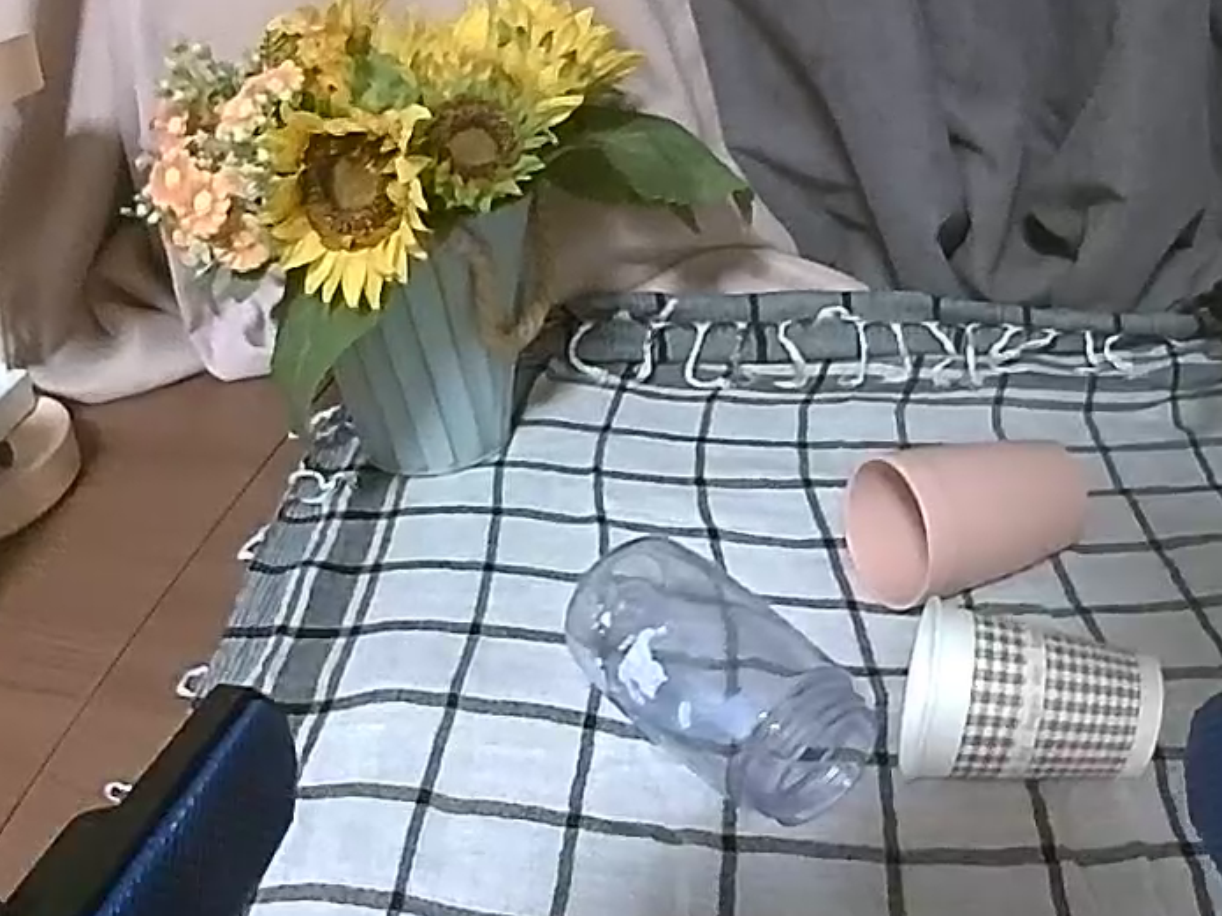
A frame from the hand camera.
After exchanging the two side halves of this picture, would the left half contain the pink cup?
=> yes
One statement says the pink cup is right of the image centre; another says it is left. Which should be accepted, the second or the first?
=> the first
